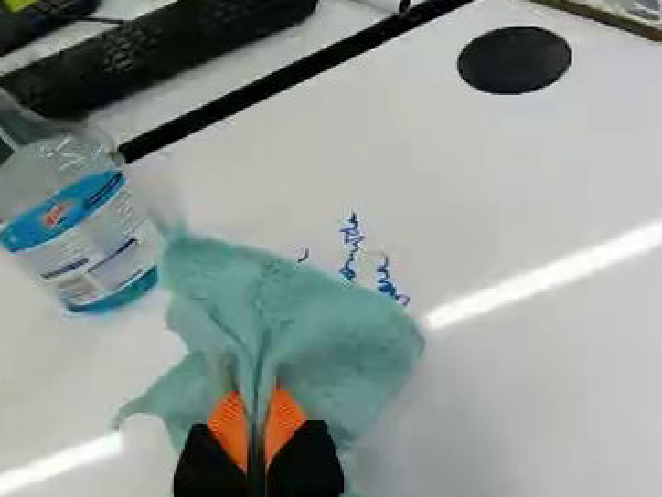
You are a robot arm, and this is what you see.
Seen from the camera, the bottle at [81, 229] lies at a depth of 0.282m.
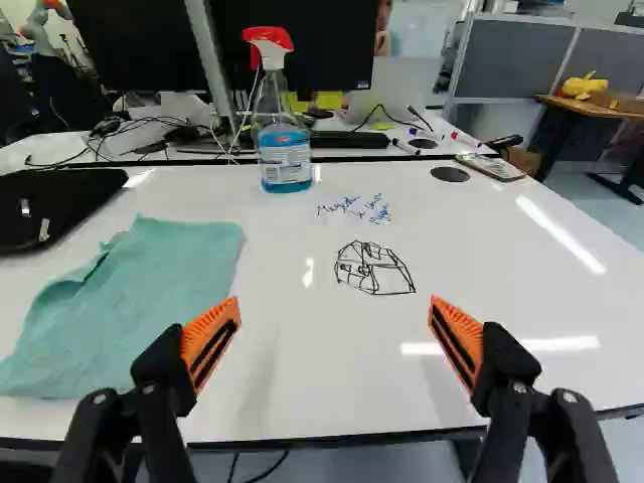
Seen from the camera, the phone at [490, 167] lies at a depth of 0.595m.
